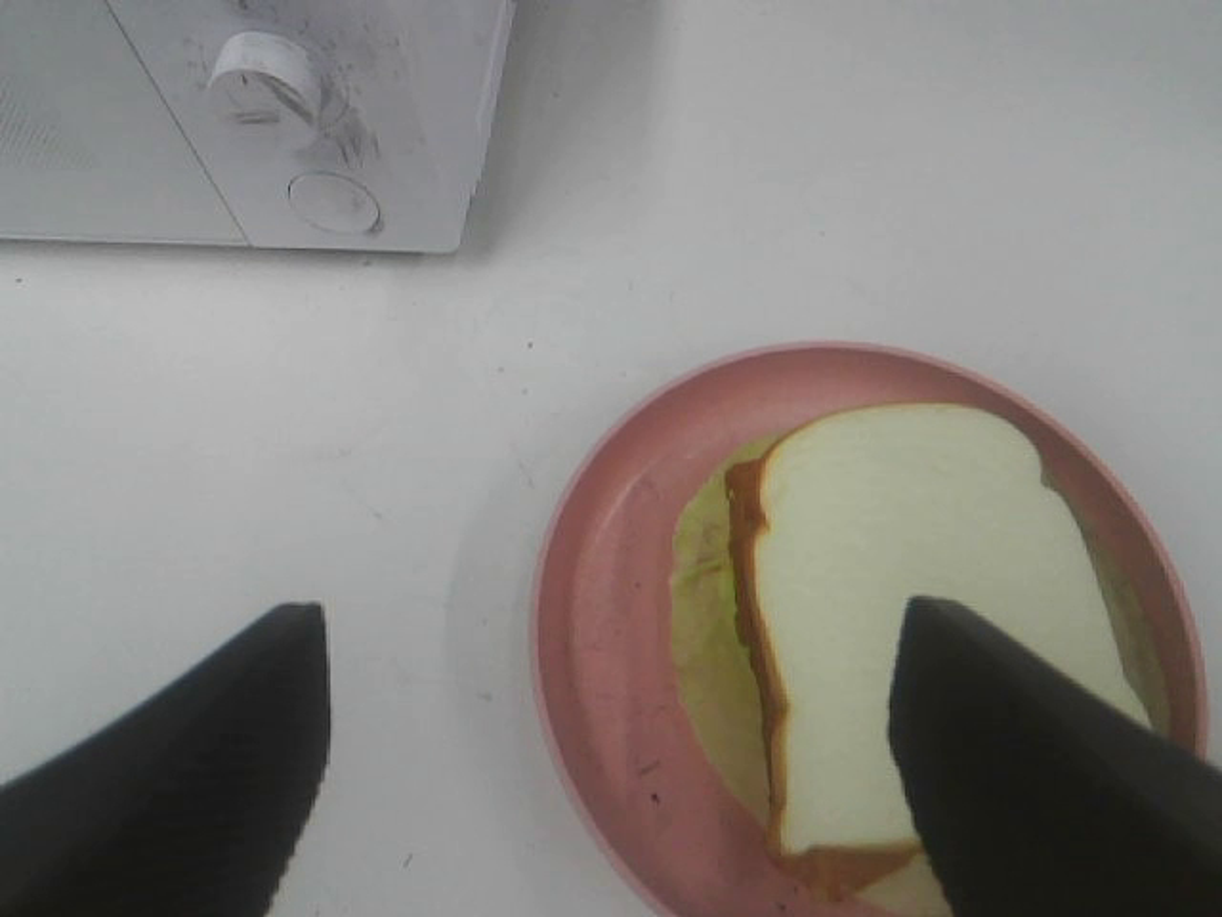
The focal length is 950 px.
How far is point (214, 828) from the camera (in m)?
0.088
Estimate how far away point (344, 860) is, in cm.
30.9
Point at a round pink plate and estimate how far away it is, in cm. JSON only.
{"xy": [680, 839], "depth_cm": 30.1}
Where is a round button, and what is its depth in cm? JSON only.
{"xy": [325, 199], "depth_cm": 37.9}
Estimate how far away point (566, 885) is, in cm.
30.1
